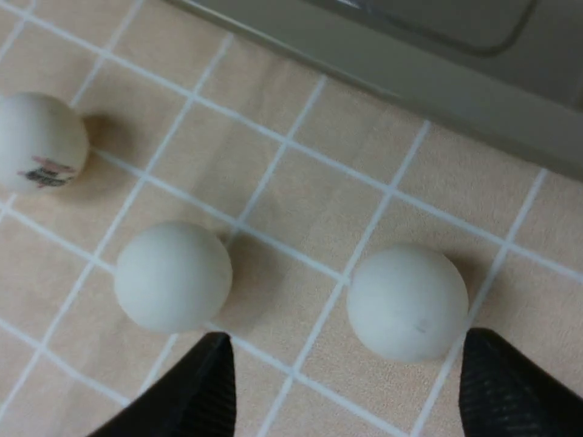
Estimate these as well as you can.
Input: Which is farther away in this picture, pixel 23,413 or pixel 373,47?
Output: pixel 23,413
Input: How far would I have to move to get from pixel 340,136 to pixel 266,125 in a straight line (cm)? Leave out the unit.
Output: 3.1
Input: Need the closer of pixel 266,125 and pixel 365,340 to the camera.
Output: pixel 365,340
Input: How far away from the viewer does pixel 10,83 sit (cm)? Leave out the unit.
Output: 26.0
Input: Where along the depth axis is pixel 340,136, counting from the camera (cm)? Leave out the unit.
Output: 22.5
Input: Give the 3D distance separating pixel 314,96 and pixel 23,413. (Unit: cm) Leave out the unit.
Output: 17.1
